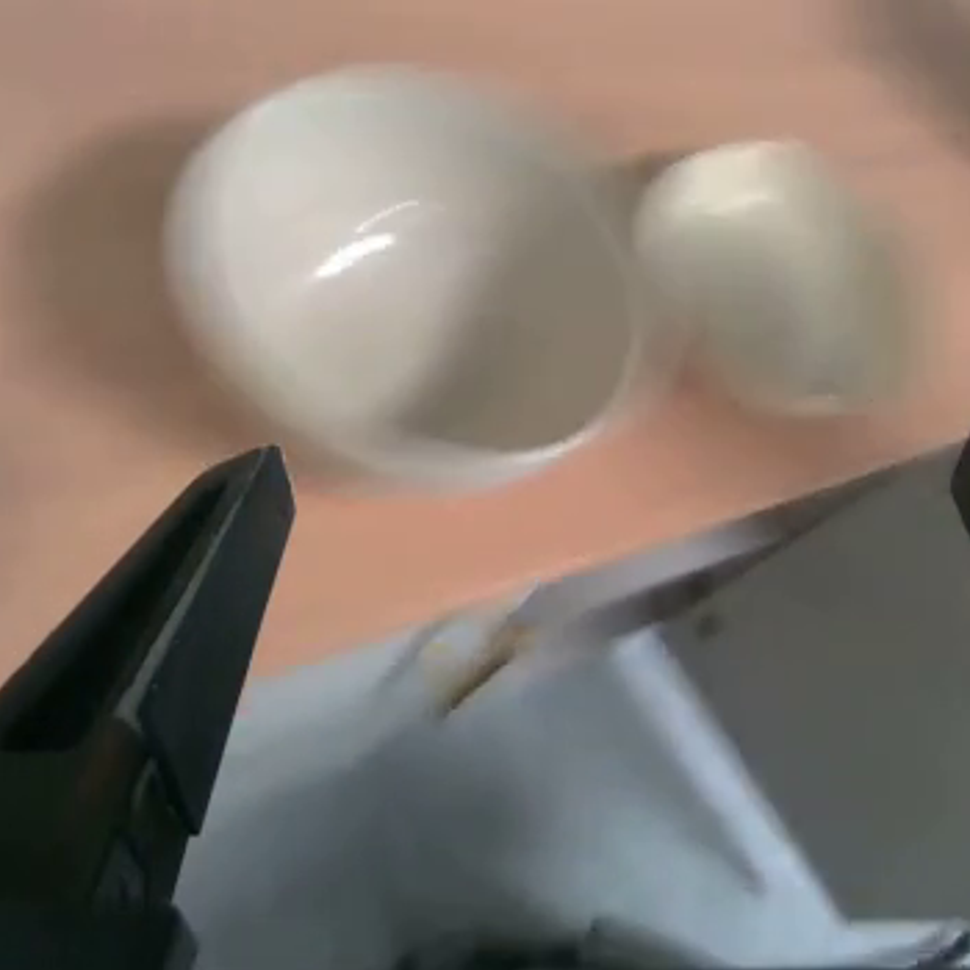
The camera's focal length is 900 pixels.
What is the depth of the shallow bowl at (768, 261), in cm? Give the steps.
Physical size ≈ 13.7 cm
Edges: (712, 149), (844, 412)
Apparent size = √((844 − 712)² + (412 − 149)²) = 294 px
Depth = focal length × physical size ÷ apparent size = 900 × 13.7 ÷ 294 = 41.9 cm
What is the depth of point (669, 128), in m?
0.435
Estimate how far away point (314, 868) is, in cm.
93.9
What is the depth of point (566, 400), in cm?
30.0
